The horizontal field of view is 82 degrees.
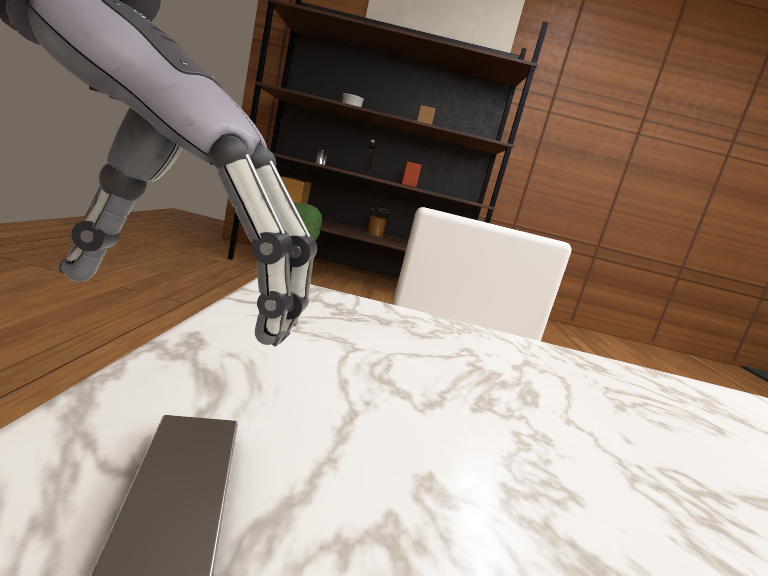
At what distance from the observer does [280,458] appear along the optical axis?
0.31 metres

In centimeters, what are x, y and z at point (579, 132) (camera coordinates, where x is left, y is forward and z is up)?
(-182.7, 414.5, 145.3)

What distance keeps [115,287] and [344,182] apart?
2.31 metres

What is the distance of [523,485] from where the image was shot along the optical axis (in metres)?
0.35

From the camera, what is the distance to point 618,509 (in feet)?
1.14

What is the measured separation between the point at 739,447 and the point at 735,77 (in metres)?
4.85

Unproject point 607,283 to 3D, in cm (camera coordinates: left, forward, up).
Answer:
(-223.7, 444.0, 4.5)

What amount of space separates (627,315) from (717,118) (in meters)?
1.97

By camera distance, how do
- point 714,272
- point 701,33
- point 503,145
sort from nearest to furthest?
point 503,145
point 701,33
point 714,272

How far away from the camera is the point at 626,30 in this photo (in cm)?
393.5

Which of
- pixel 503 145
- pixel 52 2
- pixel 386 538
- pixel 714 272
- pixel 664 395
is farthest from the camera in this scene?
pixel 714 272

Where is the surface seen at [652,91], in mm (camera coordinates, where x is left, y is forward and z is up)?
(-2437, 4026, 1784)

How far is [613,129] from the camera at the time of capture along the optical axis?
412.1 cm

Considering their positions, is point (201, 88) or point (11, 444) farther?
point (11, 444)

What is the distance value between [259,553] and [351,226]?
13.617 feet

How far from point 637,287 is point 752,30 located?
2.41m

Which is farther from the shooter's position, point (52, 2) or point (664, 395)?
point (664, 395)

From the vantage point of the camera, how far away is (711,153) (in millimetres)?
4117

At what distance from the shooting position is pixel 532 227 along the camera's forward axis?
436.3 cm

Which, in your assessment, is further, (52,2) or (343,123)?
(343,123)

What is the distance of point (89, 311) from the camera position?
2.21 meters

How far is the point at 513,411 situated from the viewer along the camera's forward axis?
0.47 metres

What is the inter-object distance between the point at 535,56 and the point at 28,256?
146.93 inches
